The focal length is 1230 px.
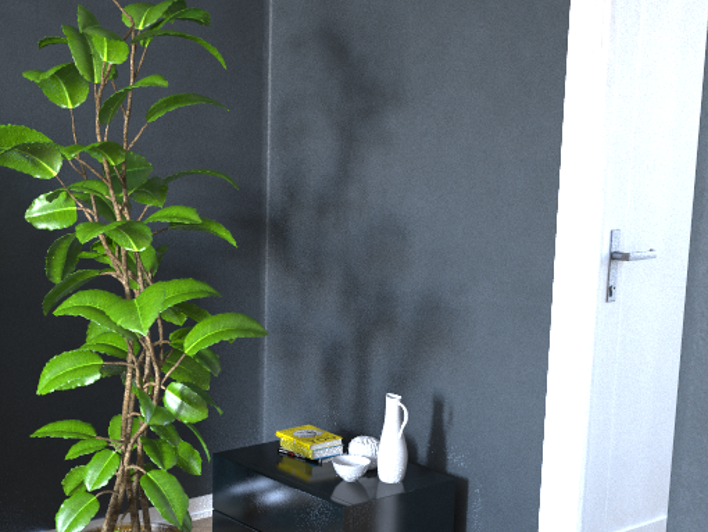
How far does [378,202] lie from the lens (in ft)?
13.3

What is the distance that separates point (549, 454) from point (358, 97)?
134 centimetres

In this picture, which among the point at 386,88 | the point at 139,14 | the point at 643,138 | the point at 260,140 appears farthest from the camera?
the point at 260,140

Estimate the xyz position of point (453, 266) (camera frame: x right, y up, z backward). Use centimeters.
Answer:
(30, 0, -384)

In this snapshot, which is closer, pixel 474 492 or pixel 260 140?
pixel 474 492

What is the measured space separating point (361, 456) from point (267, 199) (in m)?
1.14

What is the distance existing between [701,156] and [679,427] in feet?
1.35

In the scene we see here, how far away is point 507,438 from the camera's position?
3717 millimetres

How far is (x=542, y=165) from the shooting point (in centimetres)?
355

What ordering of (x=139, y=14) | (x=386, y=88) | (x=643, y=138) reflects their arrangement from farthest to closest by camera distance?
(x=386, y=88), (x=643, y=138), (x=139, y=14)

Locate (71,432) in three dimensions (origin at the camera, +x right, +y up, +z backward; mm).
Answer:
(-725, -427, -3101)

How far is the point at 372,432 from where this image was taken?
4172mm

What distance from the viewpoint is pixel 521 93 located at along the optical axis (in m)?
3.59

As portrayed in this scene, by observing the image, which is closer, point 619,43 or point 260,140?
point 619,43

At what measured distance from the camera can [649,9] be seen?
3596mm

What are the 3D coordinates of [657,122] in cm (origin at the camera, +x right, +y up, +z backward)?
(88, 41, -369)

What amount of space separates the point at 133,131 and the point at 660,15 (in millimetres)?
1691

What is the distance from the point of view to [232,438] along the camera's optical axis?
4.54 m

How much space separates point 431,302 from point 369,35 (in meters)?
0.89

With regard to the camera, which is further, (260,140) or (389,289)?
(260,140)

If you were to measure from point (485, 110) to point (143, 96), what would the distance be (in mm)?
1169

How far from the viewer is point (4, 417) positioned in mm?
3904

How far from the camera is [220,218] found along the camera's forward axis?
4385 millimetres
